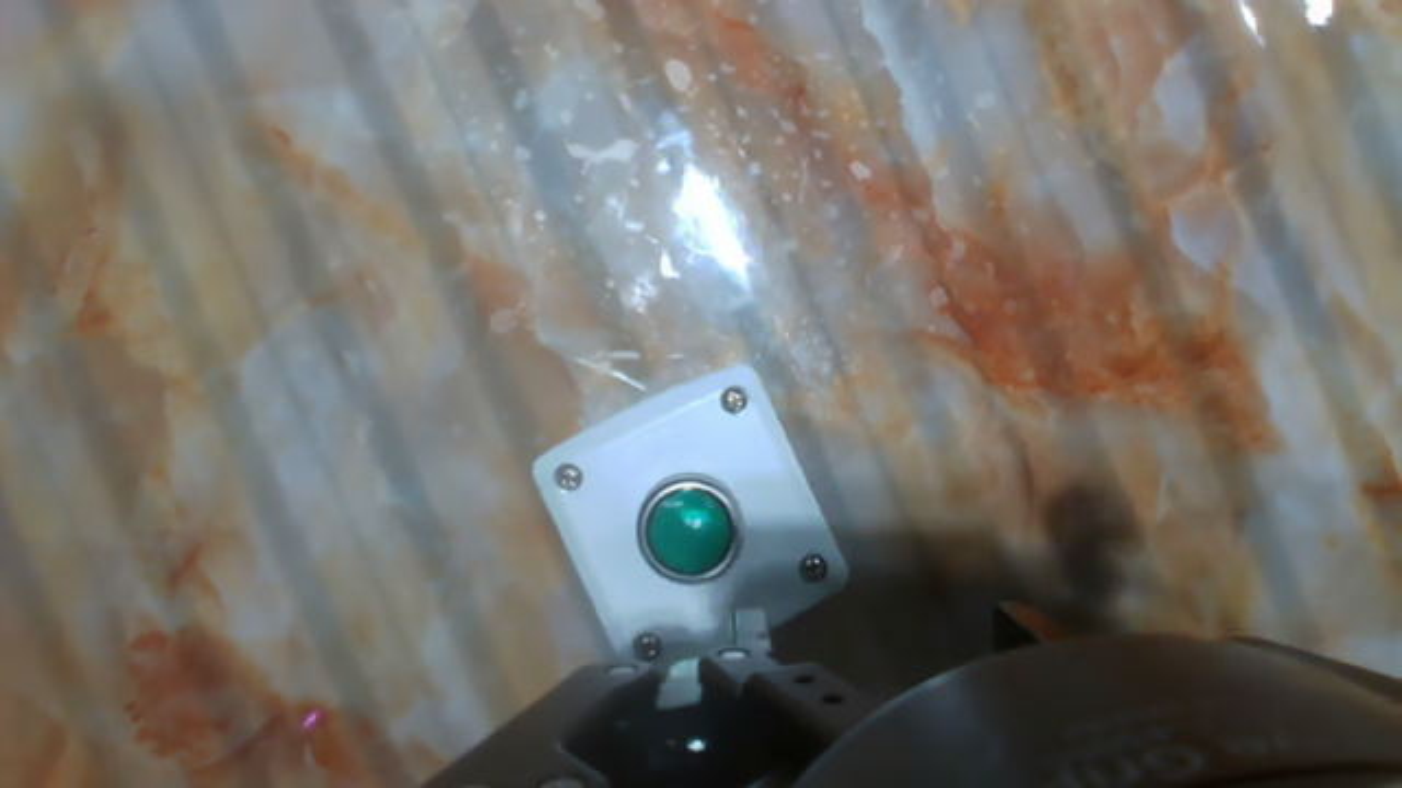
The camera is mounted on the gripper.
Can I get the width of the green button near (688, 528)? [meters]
0.025 m
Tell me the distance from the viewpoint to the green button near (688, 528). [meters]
0.269 m
